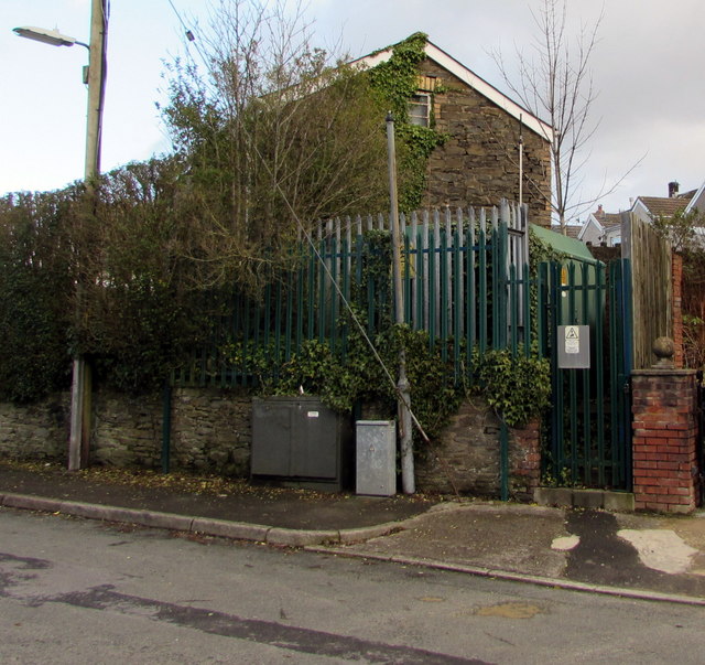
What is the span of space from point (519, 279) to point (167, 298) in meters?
4.77

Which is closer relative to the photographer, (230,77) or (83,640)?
(83,640)

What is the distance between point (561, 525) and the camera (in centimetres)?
727

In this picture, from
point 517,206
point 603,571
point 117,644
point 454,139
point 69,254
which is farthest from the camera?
point 454,139

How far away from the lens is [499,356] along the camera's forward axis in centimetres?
832

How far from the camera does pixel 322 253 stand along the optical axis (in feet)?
31.1

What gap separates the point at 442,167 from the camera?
1639 cm

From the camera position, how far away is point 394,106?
631 inches

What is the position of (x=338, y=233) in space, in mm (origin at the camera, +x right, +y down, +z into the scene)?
(-181, -1306, 9391)

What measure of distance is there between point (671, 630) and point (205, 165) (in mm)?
8062

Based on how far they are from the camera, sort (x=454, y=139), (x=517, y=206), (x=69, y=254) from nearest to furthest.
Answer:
(x=517, y=206)
(x=69, y=254)
(x=454, y=139)

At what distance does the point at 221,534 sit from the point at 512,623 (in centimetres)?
355

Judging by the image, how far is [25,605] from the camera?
199 inches

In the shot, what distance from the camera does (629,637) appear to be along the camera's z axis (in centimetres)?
457

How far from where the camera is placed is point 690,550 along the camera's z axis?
643 cm

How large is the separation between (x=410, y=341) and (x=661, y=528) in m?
3.42

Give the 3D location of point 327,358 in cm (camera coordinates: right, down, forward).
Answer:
(-33, 35, 937)

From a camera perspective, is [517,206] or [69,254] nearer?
[517,206]

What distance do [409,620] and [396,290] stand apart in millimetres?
4582

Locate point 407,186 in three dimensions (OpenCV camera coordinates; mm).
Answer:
(1129, -3012, 14766)

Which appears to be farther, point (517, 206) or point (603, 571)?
point (517, 206)

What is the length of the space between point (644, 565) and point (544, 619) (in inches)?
65.2

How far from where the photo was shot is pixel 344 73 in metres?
12.5
